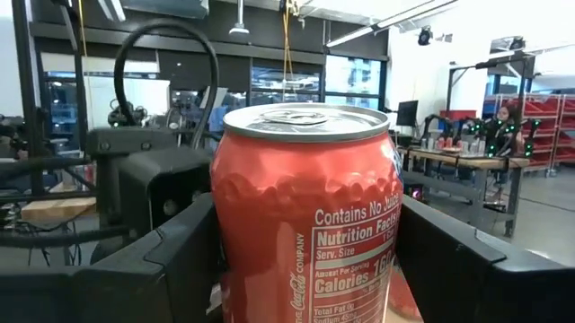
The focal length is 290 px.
How far into the scene is the surface at x=350, y=283, counting from the camera? Use meters.
Answer:
0.08 metres.
What distance separates the surface at x=336, y=246 from the camera? Use meters.
Answer:
0.07 metres.
How far is the surface at x=472, y=102 from the surface at x=91, y=27? Use meters.
Answer:
5.39 metres.
Can you tell me which is farther away, the surface at x=91, y=27 or the surface at x=264, y=58?
Answer:
The surface at x=264, y=58.
